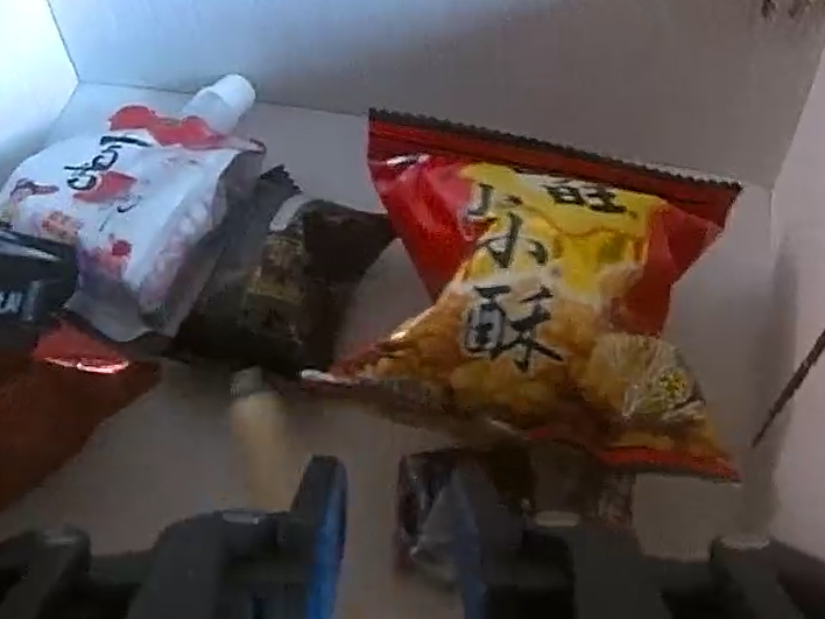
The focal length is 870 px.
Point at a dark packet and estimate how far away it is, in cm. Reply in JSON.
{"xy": [272, 307], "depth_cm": 23.6}
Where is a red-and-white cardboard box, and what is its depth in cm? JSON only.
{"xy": [653, 22], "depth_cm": 24.5}
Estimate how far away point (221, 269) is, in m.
0.246
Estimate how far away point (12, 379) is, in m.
0.207
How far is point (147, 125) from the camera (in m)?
0.289
